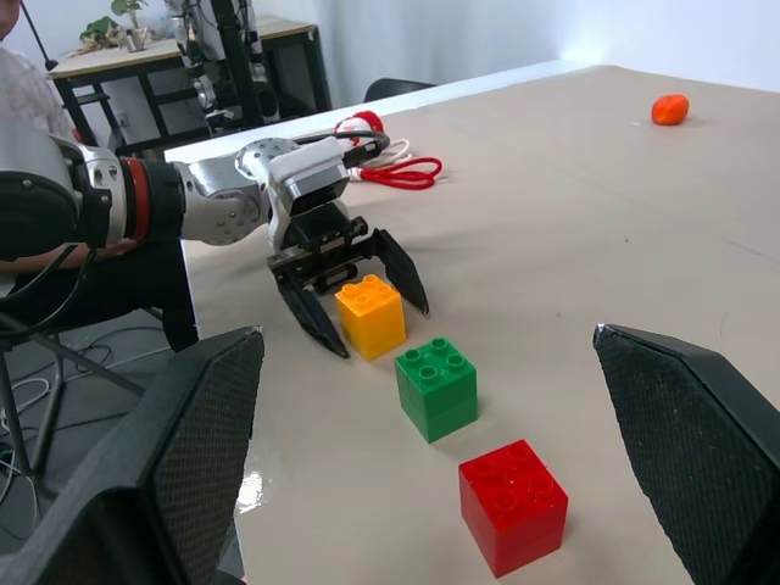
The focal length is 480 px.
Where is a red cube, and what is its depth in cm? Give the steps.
Pixel: (512, 502)
Edge pixels: (488, 452), (540, 557)
Apparent span = sqrt((540 - 488)^2 + (557 - 452)^2) = 117 px
Real span ≈ 4.6 cm
Depth = focal length * real span / apparent span = 480 * 4.6 / 117 = 18.9 cm
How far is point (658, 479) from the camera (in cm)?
7.9
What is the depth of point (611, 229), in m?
0.397
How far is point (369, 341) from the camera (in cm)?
29.8
